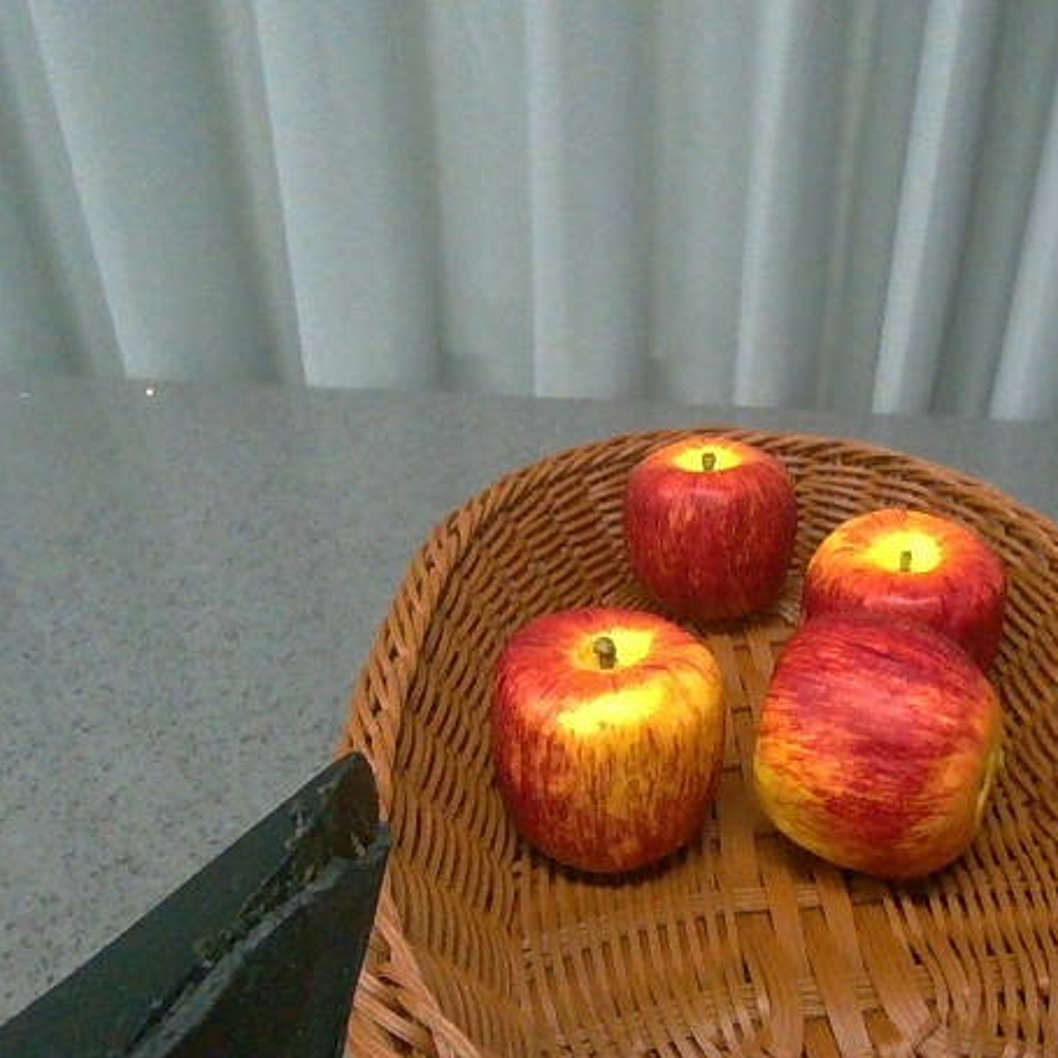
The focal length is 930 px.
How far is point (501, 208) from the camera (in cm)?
62.7
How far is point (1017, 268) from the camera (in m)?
0.622
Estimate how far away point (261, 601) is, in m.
0.411
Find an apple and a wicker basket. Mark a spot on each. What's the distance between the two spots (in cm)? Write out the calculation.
Apple: pixel (882, 719), depth ≈ 23.7 cm
Wicker basket: pixel (742, 977), depth ≈ 23.9 cm
Offset across the image ≈ 7.6 cm
Depth offset = 23.9 - 23.7 = 0.2 cm
Total distance = √(offset across the image² + depth offset²) = √(7.6² + 0.2²) = 7.6 cm
